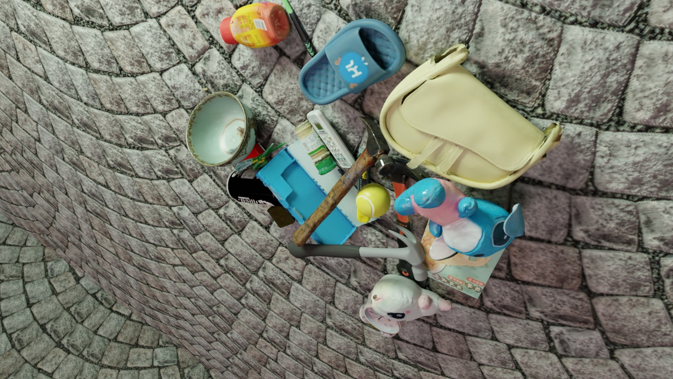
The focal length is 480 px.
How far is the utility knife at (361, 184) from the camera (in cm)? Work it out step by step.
Opposite edges: (364, 172), (363, 223)
True size across the view ≈ 10.3 cm
Size in pixels = sqrt((364 - 363)^2 + (223 - 172)^2) = 51 px
Depth = focal length * true size / size in pixels = 480 * 10.3 / 51 = 96.9 cm
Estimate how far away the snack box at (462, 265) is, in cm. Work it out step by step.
Opposite edges: (420, 242), (495, 268)
True size across the view ≈ 14.9 cm
Size in pixels = sqrt((495 - 420)^2 + (268 - 242)^2) = 79 px
Depth = focal length * true size / size in pixels = 480 * 14.9 / 79 = 90.5 cm
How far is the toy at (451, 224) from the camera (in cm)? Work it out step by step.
Opposite edges: (398, 196), (521, 235)
True size across the view ≈ 21.0 cm
Size in pixels = sqrt((521 - 398)^2 + (235 - 196)^2) = 129 px
Depth = focal length * true size / size in pixels = 480 * 21.0 / 129 = 78.1 cm
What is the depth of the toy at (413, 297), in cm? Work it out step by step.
Opposite edges: (382, 277), (448, 310)
True size across the view ≈ 16.6 cm
Size in pixels = sqrt((448 - 382)^2 + (310 - 277)^2) = 74 px
Depth = focal length * true size / size in pixels = 480 * 16.6 / 74 = 107.7 cm
